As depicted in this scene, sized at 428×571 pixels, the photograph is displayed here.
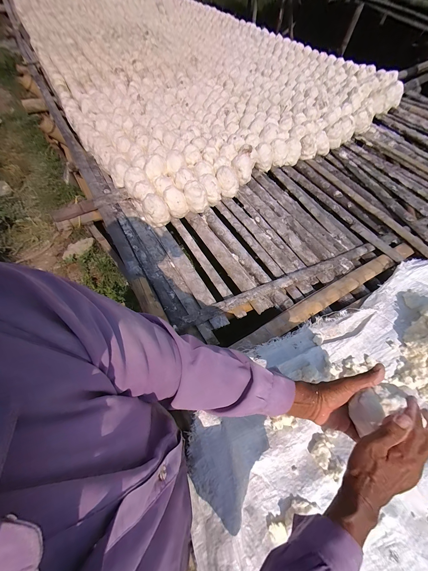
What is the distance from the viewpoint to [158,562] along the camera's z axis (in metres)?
0.187

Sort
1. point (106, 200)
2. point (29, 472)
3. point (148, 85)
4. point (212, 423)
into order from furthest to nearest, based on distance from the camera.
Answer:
1. point (148, 85)
2. point (106, 200)
3. point (212, 423)
4. point (29, 472)

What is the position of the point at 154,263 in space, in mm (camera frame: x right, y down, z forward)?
(-186, -68, 715)

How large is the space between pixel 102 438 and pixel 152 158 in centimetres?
86.7

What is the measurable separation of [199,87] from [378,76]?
0.945m

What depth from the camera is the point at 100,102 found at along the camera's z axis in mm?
1112

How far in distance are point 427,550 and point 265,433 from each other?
0.313 meters

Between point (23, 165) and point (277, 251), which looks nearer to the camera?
point (277, 251)

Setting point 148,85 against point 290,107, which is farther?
point 148,85

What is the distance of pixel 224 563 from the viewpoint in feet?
1.181

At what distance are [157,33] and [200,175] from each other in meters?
1.901

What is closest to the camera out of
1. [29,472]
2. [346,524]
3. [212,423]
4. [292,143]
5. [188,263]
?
[29,472]

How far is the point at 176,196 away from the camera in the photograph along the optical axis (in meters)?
0.770

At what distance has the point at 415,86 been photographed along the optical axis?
51.95 inches

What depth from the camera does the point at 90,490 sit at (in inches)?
5.84

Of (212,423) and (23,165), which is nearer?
(212,423)

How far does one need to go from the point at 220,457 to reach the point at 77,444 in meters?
0.376

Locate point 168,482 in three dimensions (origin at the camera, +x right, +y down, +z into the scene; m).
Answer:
(-0.047, 0.203, 0.236)

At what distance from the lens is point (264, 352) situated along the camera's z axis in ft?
1.910

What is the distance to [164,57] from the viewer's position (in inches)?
61.81

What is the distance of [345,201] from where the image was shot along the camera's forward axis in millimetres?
919

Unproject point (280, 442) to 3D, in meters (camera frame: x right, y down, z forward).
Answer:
(0.144, 0.337, 0.489)

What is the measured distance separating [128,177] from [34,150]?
5.602 feet
